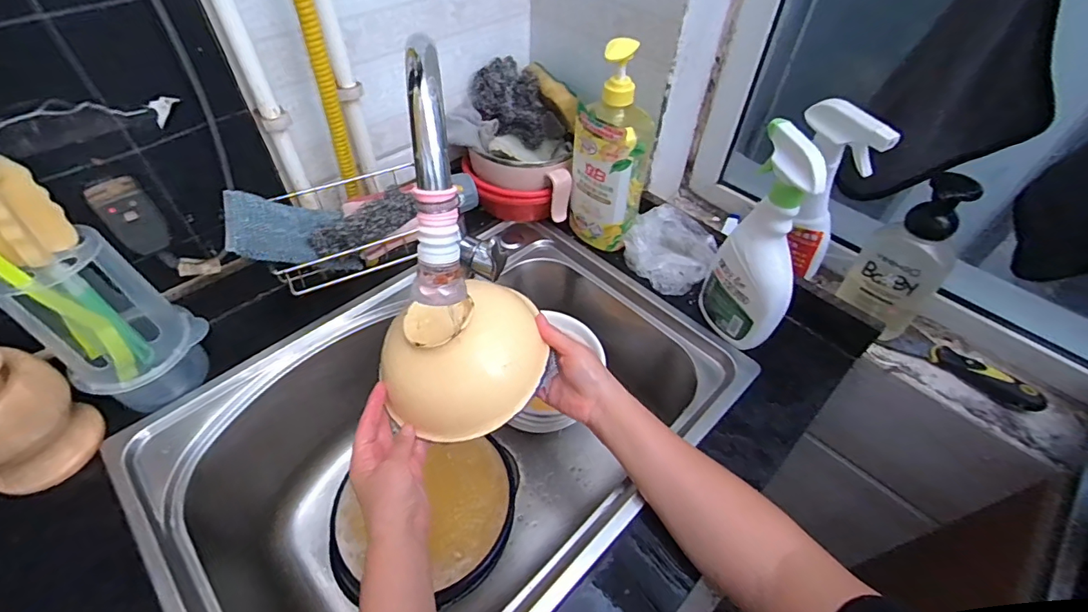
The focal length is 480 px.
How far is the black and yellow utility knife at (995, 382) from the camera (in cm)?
55.2
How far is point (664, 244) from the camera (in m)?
0.629
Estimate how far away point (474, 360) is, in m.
0.431
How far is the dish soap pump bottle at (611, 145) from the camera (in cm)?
61.5
